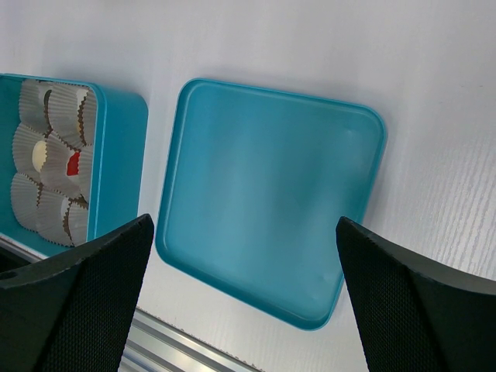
Input: In which lateral direction, left or right, does the blue-green lid at (271,201) sit relative to the gripper?
Output: Right.
Input: Is the grey metal rail at (187,344) to your left, gripper-wise?
Output: Yes.
Input: Tell me how much farther the gripper must advance to line up with the blue-green lid at (271,201).
Output: About 76 mm.
Input: how far is the blue-green box at (117,155) off the gripper centerline, left or right?
Output: Left by 124 mm.
